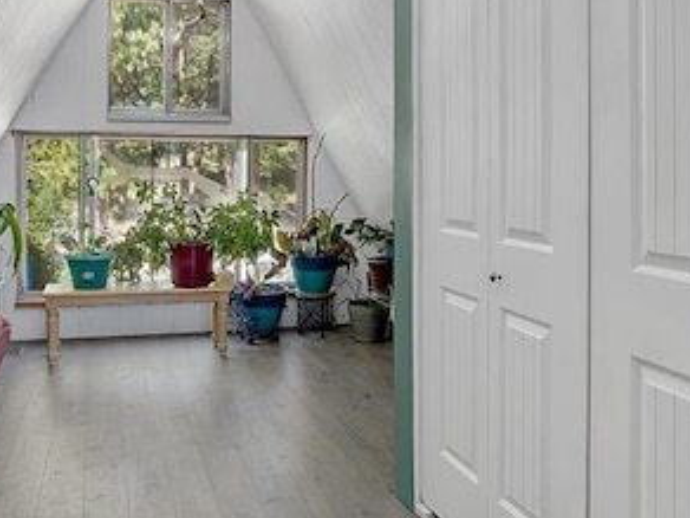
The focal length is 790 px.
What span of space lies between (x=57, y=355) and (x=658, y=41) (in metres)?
4.51

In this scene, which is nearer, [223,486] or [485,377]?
[485,377]

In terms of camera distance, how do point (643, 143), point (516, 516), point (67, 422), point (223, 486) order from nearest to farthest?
point (643, 143) < point (516, 516) < point (223, 486) < point (67, 422)

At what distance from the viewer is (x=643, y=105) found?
1632 millimetres

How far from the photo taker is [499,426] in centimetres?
227

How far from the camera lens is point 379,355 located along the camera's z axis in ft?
17.4

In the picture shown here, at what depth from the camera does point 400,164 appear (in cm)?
283

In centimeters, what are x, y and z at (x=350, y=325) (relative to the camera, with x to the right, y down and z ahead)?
(4, 50, 612)

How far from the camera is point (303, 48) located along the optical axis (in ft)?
17.0

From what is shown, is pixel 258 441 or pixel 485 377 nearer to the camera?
pixel 485 377

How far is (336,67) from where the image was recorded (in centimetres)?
478

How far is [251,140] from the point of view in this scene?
6121 millimetres

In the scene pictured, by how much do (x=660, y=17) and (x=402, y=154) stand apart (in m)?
1.32

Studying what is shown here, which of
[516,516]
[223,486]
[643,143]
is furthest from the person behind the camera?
[223,486]

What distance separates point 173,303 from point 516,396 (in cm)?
412

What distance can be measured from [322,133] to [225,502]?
141 inches

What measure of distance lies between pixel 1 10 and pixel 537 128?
279cm

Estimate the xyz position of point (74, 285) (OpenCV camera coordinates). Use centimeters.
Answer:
(-181, 17, 533)

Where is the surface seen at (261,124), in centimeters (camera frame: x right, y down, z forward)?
(-64, -103, 602)

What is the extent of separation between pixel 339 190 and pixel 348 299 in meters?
0.86

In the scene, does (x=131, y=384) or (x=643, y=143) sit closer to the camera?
(x=643, y=143)

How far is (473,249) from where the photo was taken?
239 cm

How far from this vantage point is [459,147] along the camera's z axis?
245 centimetres
